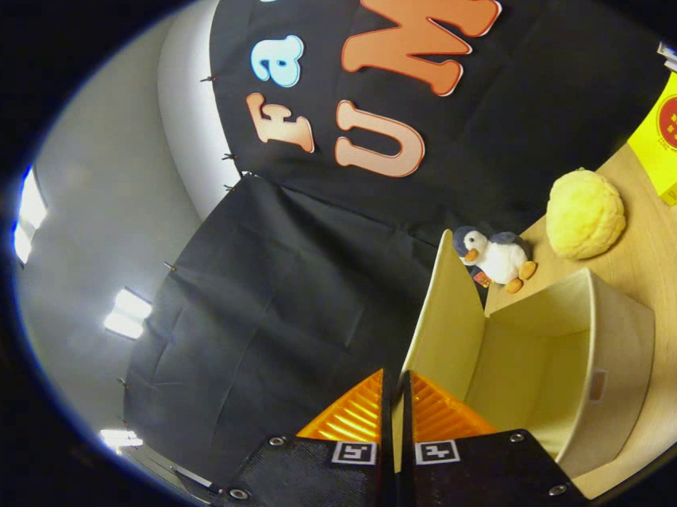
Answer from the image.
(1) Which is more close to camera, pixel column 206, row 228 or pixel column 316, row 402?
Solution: Pixel column 316, row 402
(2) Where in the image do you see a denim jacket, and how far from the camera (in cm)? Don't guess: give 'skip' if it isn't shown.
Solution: skip
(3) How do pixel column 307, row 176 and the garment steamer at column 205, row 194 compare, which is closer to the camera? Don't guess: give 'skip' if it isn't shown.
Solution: skip
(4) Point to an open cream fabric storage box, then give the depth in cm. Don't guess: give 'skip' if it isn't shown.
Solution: column 599, row 349, 11.6 centimeters
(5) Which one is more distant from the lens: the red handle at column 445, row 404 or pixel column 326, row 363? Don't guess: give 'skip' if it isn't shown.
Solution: skip
